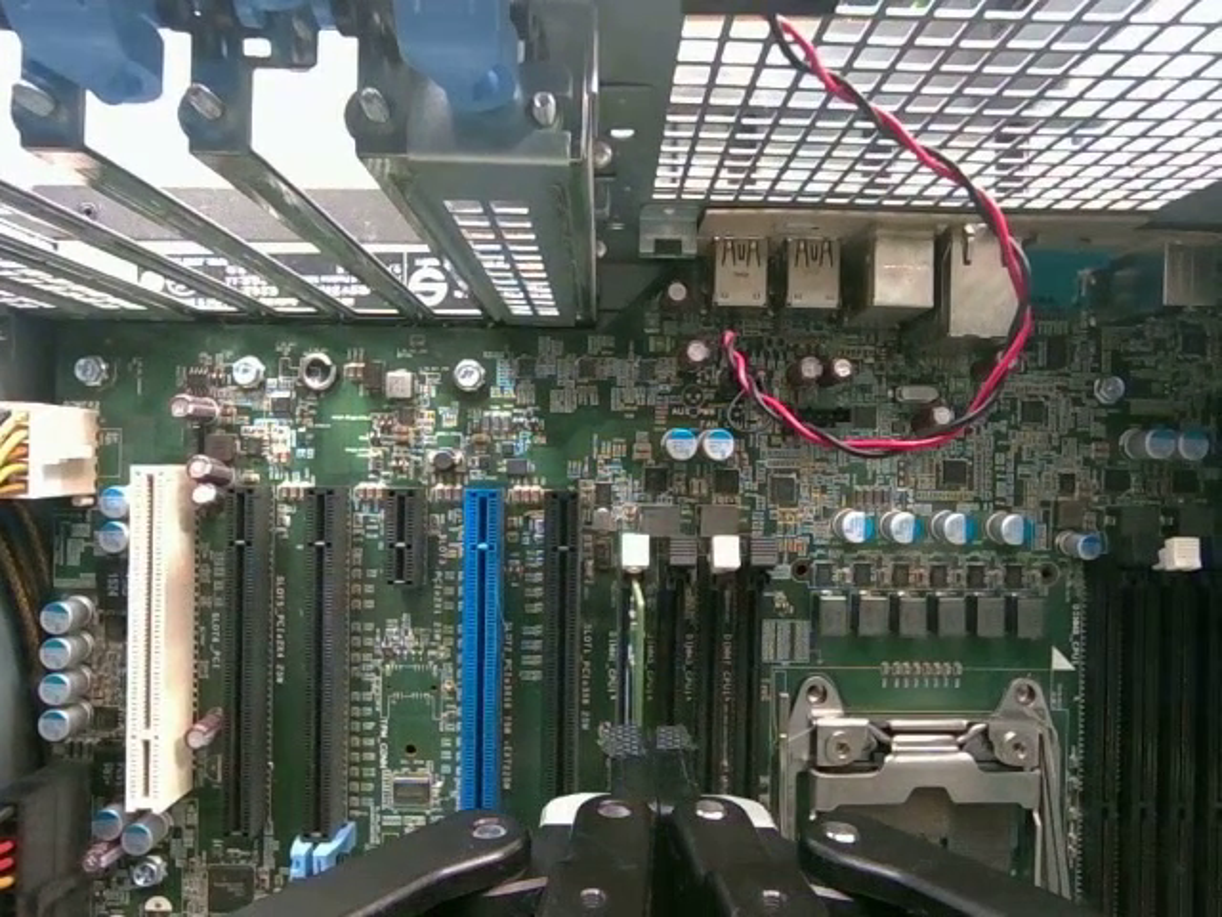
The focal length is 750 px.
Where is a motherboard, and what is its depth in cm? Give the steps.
Location: (485, 554)
Edges: (83, 597), (1085, 573)
Apparent size = √((1085 − 83)² + (597 − 573)²) = 1002 px
Real size ≈ 26.7 cm
Depth = focal length × real size ÷ apparent size = 750 × 26.7 ÷ 1002 = 20.0 cm
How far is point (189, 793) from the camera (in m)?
0.198
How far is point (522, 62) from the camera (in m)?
0.088
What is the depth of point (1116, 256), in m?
0.186
